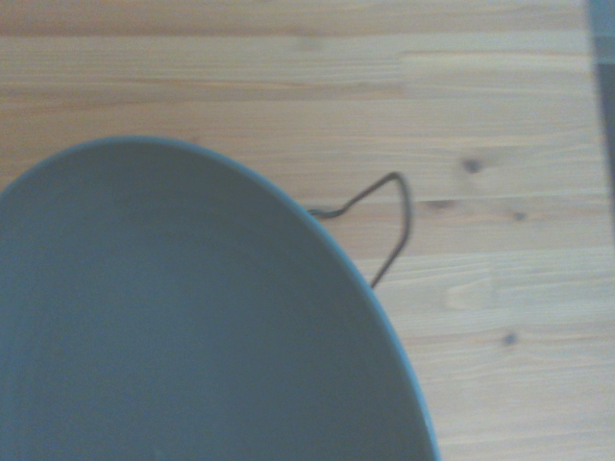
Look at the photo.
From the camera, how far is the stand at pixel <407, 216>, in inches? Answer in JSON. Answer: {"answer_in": 19.0}
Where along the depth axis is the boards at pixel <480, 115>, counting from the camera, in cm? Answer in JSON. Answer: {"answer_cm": 51.9}
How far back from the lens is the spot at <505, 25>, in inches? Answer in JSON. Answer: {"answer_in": 21.4}
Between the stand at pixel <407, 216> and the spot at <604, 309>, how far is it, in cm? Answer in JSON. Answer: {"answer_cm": 18.4}
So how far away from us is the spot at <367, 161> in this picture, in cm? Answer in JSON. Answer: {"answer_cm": 49.0}
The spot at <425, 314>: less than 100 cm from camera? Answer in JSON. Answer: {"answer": true}
